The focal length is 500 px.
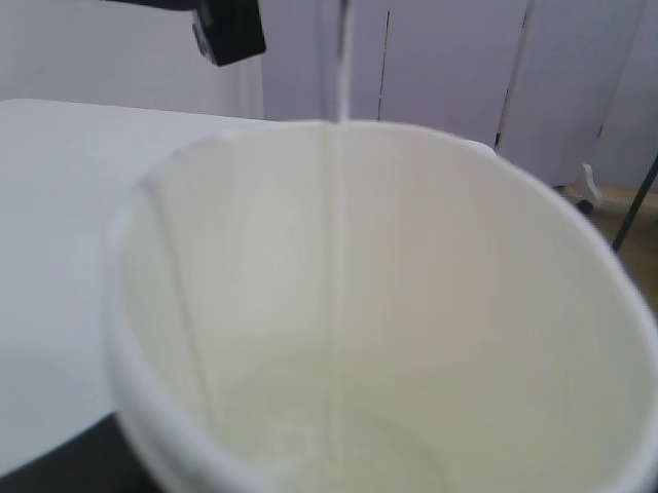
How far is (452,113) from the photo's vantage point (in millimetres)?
1804

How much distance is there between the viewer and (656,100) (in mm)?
1825

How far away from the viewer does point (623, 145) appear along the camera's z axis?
1937 mm

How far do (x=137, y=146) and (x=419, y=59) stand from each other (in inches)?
53.12

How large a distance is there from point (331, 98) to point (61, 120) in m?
1.243

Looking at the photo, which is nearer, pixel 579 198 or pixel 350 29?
pixel 350 29

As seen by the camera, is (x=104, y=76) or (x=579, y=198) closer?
(x=104, y=76)

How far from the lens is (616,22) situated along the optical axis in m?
1.648

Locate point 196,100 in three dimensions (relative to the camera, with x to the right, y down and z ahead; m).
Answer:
(-0.303, -0.298, 1.165)

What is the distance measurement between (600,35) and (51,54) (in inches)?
64.98

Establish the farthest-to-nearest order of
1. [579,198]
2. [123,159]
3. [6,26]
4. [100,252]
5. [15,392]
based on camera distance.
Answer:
[579,198]
[6,26]
[123,159]
[100,252]
[15,392]

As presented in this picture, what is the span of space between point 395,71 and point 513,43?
1.277 ft

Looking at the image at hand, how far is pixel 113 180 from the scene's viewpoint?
0.456 m

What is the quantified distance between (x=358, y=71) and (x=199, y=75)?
67.9 cm

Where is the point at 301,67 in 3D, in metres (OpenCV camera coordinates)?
(-0.089, -0.532, 1.657)

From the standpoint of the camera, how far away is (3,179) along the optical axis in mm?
451

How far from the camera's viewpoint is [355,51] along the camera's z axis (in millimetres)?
1646

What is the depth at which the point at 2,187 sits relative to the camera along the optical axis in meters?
0.439

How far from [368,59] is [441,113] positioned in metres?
0.336

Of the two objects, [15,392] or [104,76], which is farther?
[104,76]

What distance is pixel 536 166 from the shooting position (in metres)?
1.976

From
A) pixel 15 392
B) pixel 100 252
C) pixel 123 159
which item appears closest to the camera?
pixel 15 392

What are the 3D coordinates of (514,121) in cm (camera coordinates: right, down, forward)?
(67.2, -39.2, 184.3)
